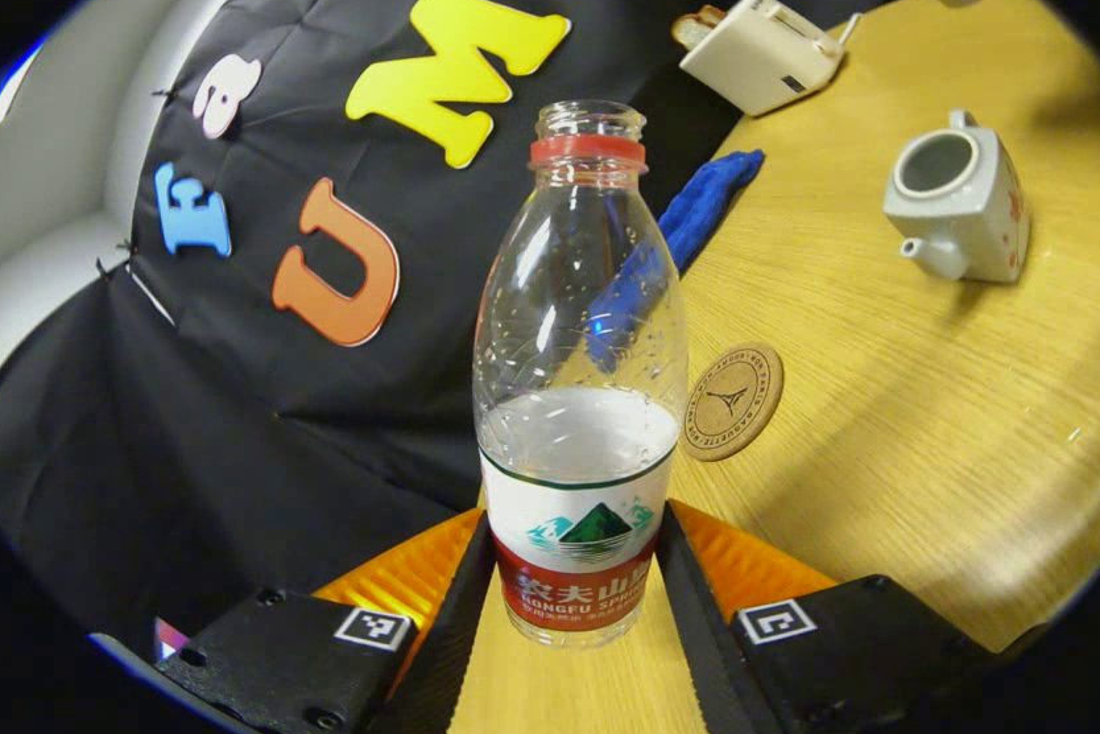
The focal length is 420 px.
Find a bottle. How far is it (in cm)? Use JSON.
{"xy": [578, 379], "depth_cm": 9.1}
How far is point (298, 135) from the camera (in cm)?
50.6
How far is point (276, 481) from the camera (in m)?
0.570
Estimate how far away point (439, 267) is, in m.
0.572
